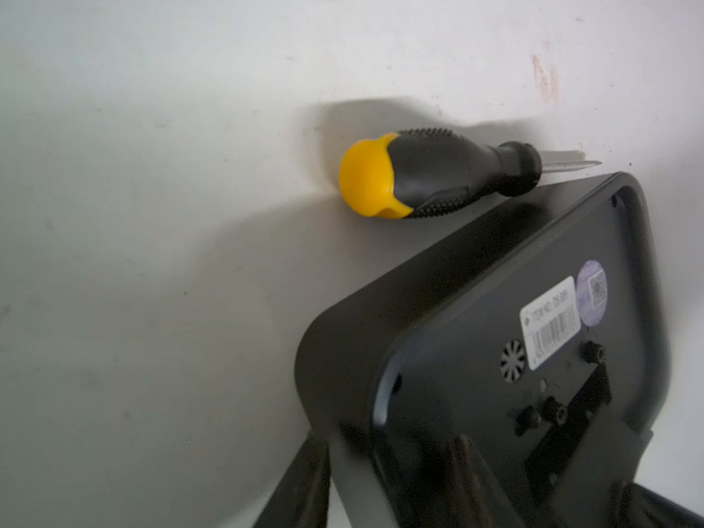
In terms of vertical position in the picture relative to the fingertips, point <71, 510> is further down.
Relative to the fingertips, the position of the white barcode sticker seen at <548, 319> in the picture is higher.
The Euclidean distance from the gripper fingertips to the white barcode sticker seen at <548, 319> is 2.6 inches.
